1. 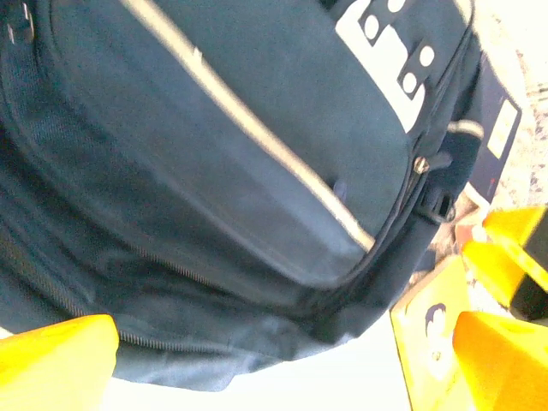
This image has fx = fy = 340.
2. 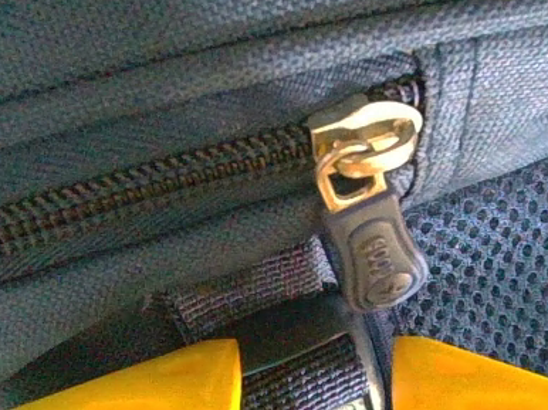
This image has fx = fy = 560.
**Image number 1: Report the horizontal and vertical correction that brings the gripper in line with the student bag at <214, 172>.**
Roughly 3.6 cm to the left and 1.2 cm up.

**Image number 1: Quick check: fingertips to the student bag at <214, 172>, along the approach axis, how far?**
9.7 cm more.

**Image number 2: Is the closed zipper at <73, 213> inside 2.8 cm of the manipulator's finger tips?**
no

